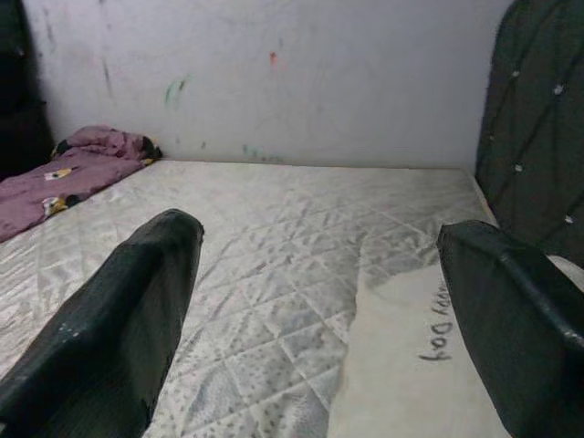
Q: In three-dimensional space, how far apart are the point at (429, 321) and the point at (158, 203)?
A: 97 cm
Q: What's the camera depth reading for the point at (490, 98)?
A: 109 cm
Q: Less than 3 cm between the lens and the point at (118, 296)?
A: No
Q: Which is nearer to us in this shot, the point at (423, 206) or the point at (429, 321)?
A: The point at (429, 321)
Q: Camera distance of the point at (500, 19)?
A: 106 cm
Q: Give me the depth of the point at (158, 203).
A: 119 cm
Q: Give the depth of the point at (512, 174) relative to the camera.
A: 84 cm
